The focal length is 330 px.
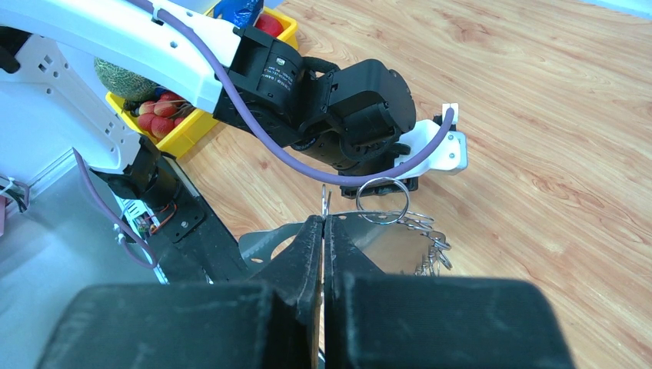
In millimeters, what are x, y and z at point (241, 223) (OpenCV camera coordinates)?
(-131, 66, 533)

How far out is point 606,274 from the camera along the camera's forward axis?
375 mm

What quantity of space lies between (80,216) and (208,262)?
1.055ft

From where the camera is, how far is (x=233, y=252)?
0.51m

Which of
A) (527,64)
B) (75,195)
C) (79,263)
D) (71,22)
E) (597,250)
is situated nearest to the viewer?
(71,22)

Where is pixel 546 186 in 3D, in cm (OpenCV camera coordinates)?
(29.9, 0.5, 43.7)

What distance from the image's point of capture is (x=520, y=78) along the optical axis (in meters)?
0.53

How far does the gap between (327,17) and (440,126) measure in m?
0.51

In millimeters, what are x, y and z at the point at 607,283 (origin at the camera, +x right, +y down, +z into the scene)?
(323, 114, 371)

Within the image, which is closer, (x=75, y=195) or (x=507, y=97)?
(x=507, y=97)

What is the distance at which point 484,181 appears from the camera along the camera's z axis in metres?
0.46

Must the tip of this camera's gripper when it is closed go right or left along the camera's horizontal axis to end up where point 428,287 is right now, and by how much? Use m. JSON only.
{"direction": "right", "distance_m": 0.017}

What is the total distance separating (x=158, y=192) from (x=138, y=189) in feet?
0.15

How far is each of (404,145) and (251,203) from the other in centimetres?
29.2

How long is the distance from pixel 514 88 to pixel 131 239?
68.9 cm

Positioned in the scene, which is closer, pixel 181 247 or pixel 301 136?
pixel 301 136

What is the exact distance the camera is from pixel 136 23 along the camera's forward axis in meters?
0.24

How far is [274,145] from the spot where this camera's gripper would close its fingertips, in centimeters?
13.3

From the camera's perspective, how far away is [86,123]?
0.38 meters

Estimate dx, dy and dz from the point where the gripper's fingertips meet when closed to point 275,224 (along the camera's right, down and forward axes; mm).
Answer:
(-68, 48, 366)

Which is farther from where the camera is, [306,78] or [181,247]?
[181,247]

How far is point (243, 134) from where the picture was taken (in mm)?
623

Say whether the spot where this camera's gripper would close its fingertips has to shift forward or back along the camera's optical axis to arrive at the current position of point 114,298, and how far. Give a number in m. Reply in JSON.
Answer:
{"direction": "back", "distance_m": 0.116}

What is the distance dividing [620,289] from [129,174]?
627 mm

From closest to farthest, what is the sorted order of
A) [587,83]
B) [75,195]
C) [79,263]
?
[587,83]
[79,263]
[75,195]

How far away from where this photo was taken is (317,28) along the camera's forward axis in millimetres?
714

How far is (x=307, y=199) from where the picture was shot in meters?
0.52
